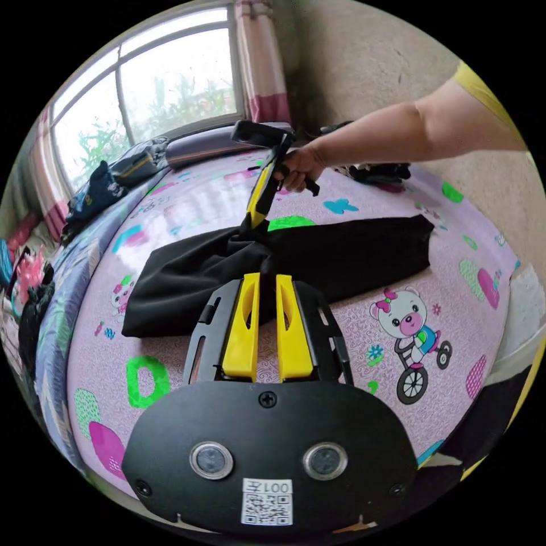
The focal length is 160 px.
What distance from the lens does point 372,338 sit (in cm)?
18.9

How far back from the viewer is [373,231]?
0.299 meters

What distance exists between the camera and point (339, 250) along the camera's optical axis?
0.881ft

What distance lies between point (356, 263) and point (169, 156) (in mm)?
1448

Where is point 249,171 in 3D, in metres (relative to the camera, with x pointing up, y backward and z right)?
(0.497, -0.663, -0.124)

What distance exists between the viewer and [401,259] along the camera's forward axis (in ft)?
0.849

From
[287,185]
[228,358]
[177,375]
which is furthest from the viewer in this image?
[287,185]

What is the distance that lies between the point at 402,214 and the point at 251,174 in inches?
24.30

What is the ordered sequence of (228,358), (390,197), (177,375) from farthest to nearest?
(390,197) → (177,375) → (228,358)

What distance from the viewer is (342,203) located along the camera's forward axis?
422 millimetres

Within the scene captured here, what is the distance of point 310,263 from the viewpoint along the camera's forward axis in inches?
10.03

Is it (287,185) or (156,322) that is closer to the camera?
(156,322)

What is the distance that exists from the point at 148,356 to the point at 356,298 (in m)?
0.343

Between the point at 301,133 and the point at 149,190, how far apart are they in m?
1.368

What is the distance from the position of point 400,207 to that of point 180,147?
1.415m

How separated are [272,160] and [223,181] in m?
0.509

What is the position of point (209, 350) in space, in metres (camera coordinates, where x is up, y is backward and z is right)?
(-0.035, -0.067, -0.031)

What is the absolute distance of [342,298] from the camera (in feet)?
0.747

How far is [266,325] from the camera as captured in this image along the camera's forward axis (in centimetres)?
21.5

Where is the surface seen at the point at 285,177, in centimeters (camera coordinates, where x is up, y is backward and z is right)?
(16.3, -23.7, 1.6)

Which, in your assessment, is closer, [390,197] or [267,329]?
[267,329]

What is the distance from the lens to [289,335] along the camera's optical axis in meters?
0.077

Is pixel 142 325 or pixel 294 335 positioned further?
pixel 142 325
